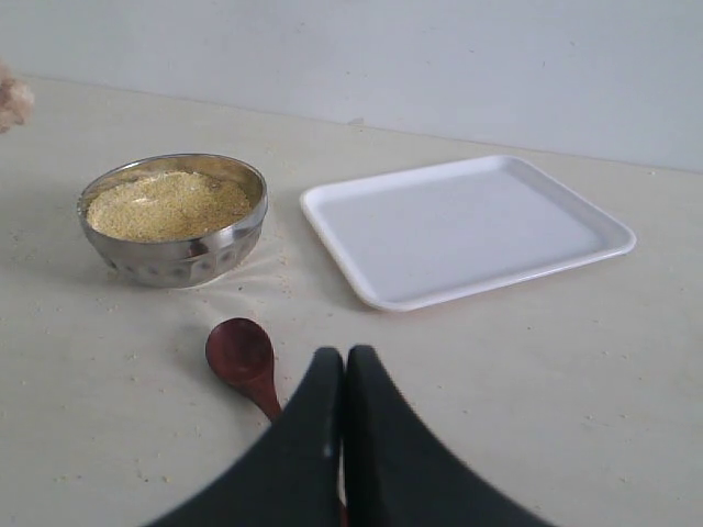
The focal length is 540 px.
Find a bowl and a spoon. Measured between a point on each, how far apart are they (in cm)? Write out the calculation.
Bowl: at (191, 262), depth ≈ 37.4 cm
Spoon: at (240, 357), depth ≈ 35.5 cm
Gap across the image ≈ 7.2 cm
Depth gap = 37.4 - 35.5 = 1.9 cm
Straight-line distance = √(gap across the image² + depth gap²) = √(7.2² + 1.9²) = 7.4 cm
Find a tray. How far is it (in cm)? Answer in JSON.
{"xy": [425, 236], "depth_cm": 48.5}
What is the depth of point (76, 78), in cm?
81.8
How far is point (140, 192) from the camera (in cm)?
43.9
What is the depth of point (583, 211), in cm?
52.0
